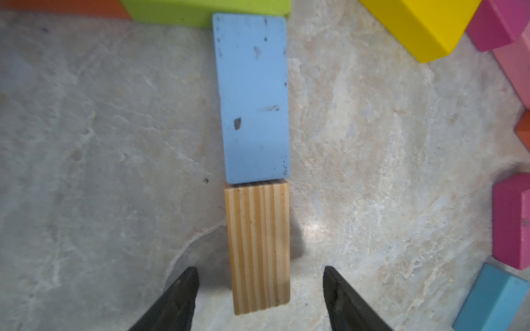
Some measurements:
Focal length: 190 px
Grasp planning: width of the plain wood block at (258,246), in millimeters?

It's about 29 mm across.

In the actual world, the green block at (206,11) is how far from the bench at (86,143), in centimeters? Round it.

Just about 7 cm.

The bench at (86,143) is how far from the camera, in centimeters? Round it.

8 cm.

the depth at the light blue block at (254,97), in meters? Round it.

I'd say 0.07 m.

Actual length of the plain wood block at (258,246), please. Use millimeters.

60 mm end to end.

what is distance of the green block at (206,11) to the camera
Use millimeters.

Depth: 67 mm.

